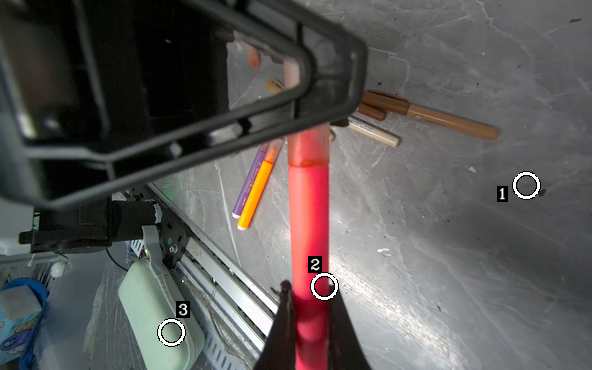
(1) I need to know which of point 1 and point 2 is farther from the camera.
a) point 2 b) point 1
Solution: b)
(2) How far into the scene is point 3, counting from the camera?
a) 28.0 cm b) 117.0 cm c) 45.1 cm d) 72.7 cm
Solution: a)
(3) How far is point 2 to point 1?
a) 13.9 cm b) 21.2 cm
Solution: b)
